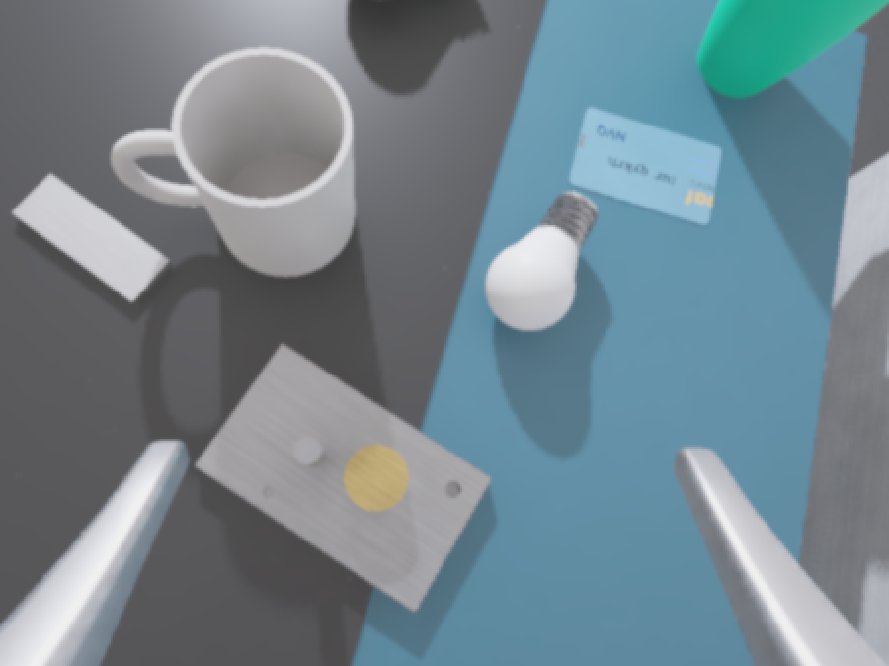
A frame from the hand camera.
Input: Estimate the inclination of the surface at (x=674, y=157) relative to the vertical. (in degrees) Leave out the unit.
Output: 90
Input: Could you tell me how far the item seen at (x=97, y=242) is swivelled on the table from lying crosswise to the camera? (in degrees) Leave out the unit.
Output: 35
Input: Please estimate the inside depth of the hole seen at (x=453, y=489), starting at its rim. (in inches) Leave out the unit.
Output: 0.3
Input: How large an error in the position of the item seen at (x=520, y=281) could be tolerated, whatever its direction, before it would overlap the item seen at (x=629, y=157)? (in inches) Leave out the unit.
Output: 1.1
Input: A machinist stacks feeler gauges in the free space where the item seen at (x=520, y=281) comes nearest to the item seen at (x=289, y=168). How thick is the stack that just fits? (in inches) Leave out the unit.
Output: 3.1
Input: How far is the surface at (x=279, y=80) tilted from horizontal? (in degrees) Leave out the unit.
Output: 90
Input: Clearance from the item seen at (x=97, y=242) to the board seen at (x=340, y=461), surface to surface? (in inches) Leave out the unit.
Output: 3.0
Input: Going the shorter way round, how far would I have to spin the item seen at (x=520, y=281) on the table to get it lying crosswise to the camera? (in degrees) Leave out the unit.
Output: 59
